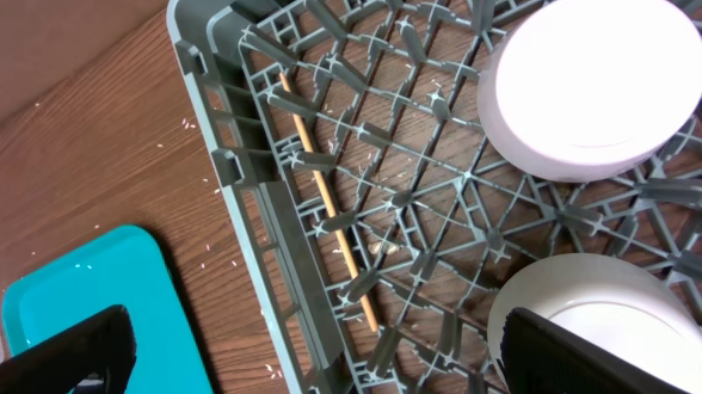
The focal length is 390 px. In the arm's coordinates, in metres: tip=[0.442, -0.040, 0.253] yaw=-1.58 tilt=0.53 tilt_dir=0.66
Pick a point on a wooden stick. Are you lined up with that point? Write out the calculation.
Wooden stick: pixel (321, 185)
Spot straight below the gripper: (419, 223)
Error right in the image ≈ -0.080 m
Error up in the image ≈ 0.031 m
Image right, in the arm's axes = (cos(yaw), sin(yaw)) = (cos(-1.58), sin(-1.58)) = (-0.009, -1.000)
Image up, in the arm's axes = (-sin(yaw), cos(yaw)) = (1.000, -0.009)
Move = error right × image right + error up × image up = -0.080 × (-0.009, -1.000) + 0.031 × (1.000, -0.009) = (0.032, 0.080) m
Target = tip + move = (0.442, -0.040) + (0.032, 0.080) = (0.474, 0.040) m
Distance to move = √(0.032² + 0.080²) = 0.086 m
Lined up (within 0.02 m)? 0.086 ≥ 0.02, so no
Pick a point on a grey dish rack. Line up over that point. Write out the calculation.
Grey dish rack: pixel (236, 99)
Spot straight below the gripper: (419, 223)
Error right in the image ≈ -0.158 m
Error up in the image ≈ 0.108 m
Image right, in the arm's axes = (cos(yaw), sin(yaw)) = (cos(-1.58), sin(-1.58)) = (-0.009, -1.000)
Image up, in the arm's axes = (-sin(yaw), cos(yaw)) = (1.000, -0.009)
Move = error right × image right + error up × image up = -0.158 × (-0.009, -1.000) + 0.108 × (1.000, -0.009) = (0.109, 0.157) m
Target = tip + move = (0.442, -0.040) + (0.109, 0.157) = (0.551, 0.117) m
Distance to move = √(0.109² + 0.157²) = 0.191 m
Lined up to begin with (within 0.02 m)? 0.191 ≥ 0.02, so no
